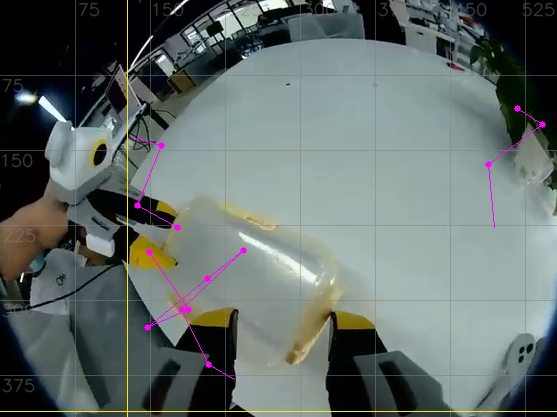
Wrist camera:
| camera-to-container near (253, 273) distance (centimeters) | 20.6 |
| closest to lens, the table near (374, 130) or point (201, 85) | table near (374, 130) |
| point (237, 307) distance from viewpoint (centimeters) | 19.7 |
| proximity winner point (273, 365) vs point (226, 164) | point (273, 365) |
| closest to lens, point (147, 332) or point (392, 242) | point (392, 242) |
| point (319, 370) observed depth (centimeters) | 14.1 |
